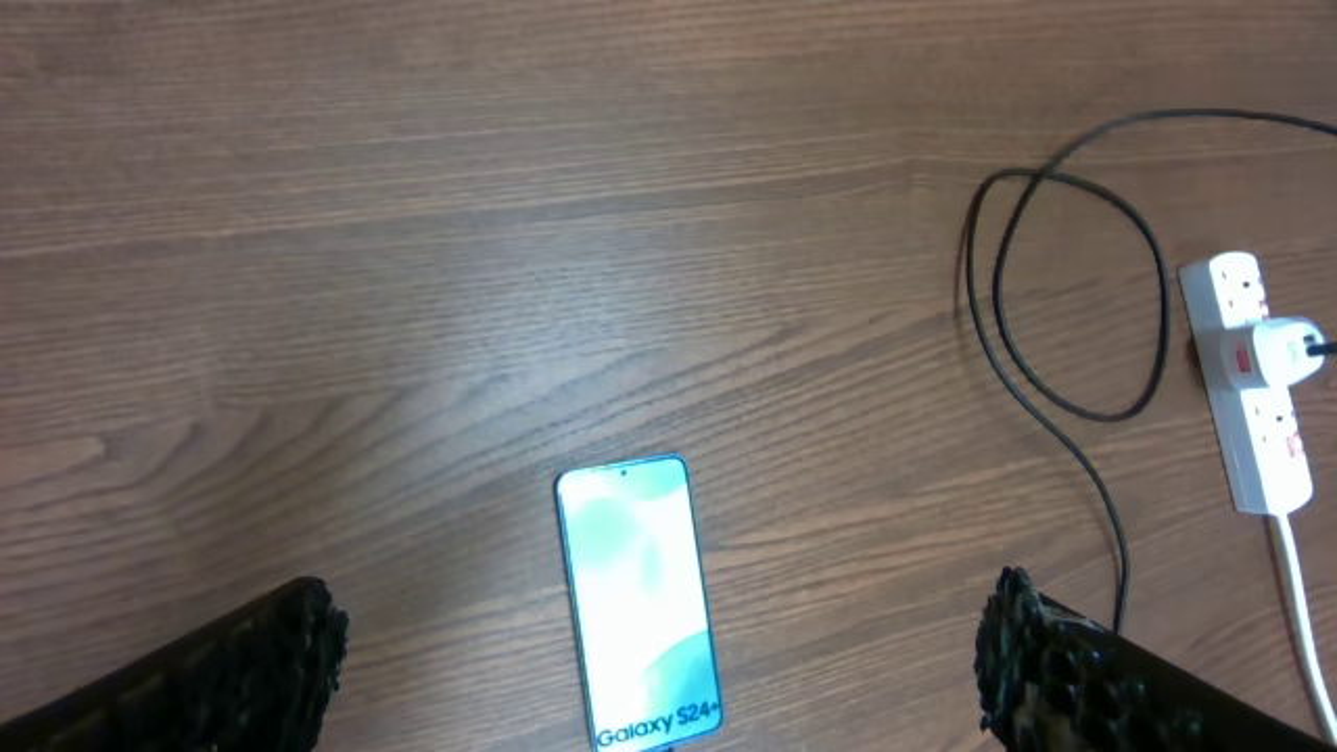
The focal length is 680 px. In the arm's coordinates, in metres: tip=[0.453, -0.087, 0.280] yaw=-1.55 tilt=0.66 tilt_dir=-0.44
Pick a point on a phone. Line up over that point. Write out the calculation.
Phone: pixel (623, 502)
Spot straight below the gripper: (495, 500)
Error right in the image ≈ 0.069 m
Error up in the image ≈ -0.001 m
Image right, in the arm's axes = (cos(yaw), sin(yaw)) = (cos(-1.55), sin(-1.55)) = (0.021, -1.000)
Image up, in the arm's axes = (-sin(yaw), cos(yaw)) = (1.000, 0.021)
Move = error right × image right + error up × image up = 0.069 × (0.021, -1.000) + (-0.001) × (1.000, 0.021) = (0.000, -0.069) m
New position = tip + move = (0.453, -0.087) + (0.000, -0.069) = (0.453, -0.156) m
Distance to move = √(0.000² + (-0.069)²) = 0.069 m
Already lined up (within 0.02 m)? 0.069 ≥ 0.02, so no
